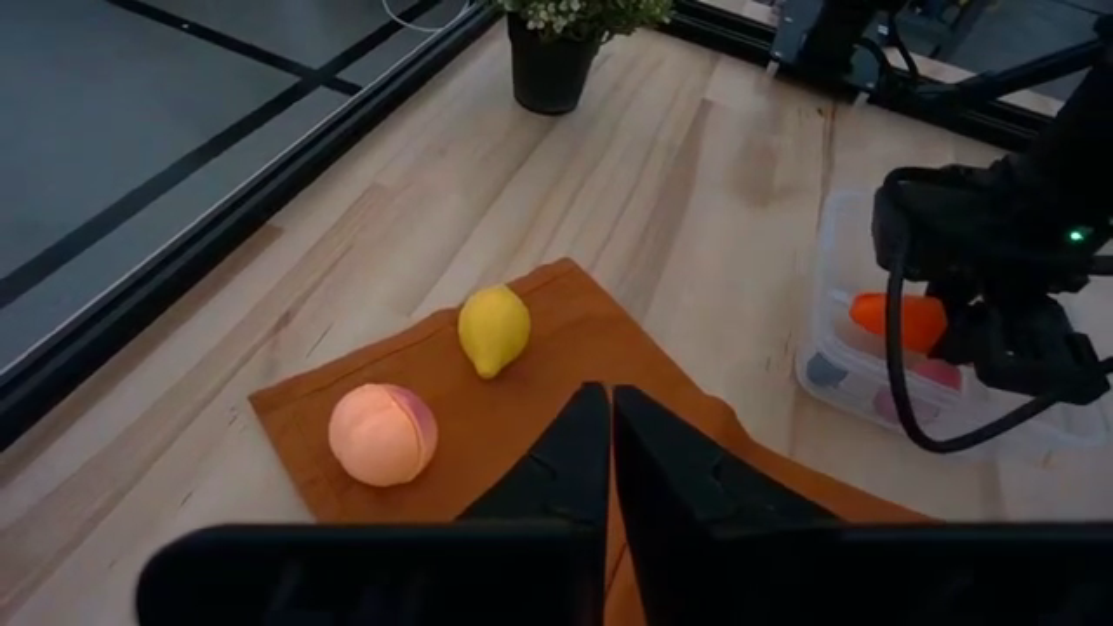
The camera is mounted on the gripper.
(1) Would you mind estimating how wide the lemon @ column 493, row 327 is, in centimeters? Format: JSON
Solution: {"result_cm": 4.4}
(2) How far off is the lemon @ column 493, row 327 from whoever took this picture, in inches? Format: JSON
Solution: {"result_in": 13.0}
